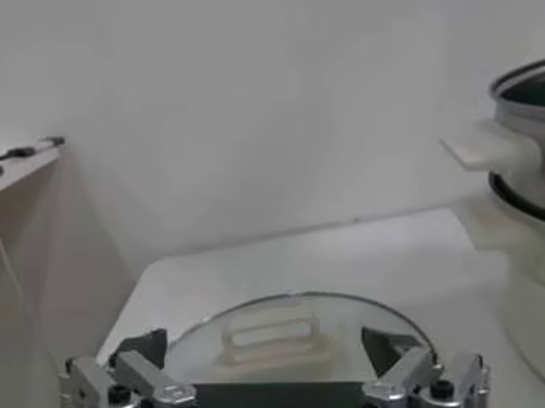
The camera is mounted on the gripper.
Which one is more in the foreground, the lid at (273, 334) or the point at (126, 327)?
the lid at (273, 334)

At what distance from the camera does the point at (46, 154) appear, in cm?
about 68.9 cm

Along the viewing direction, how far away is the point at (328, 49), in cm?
about 67.9 cm

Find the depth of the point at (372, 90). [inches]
about 27.4 in

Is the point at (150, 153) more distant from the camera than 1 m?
no

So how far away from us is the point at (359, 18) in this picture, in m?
about 0.666 m

